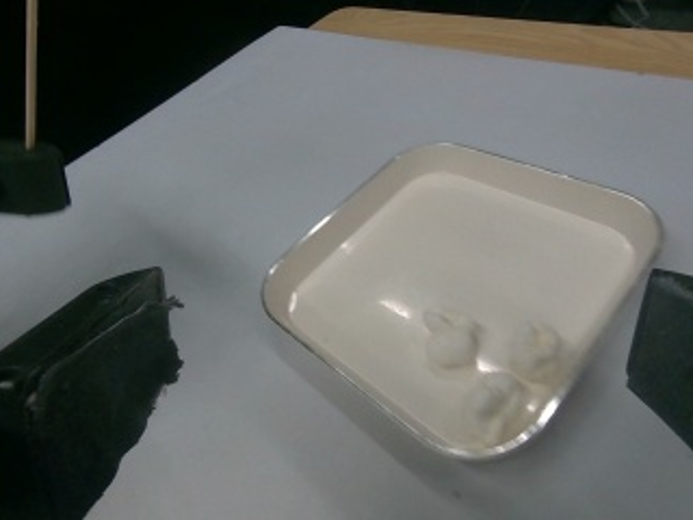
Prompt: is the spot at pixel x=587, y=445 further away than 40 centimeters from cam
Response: No.

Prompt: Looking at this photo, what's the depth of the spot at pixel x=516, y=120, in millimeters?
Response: About 308 millimeters.

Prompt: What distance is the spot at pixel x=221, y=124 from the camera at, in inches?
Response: About 16.7 inches.

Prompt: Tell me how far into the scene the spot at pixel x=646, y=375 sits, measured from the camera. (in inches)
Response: About 3.1 inches.

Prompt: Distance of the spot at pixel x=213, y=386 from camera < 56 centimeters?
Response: Yes.

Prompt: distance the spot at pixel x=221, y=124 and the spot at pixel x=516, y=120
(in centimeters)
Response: About 25.4 centimeters.

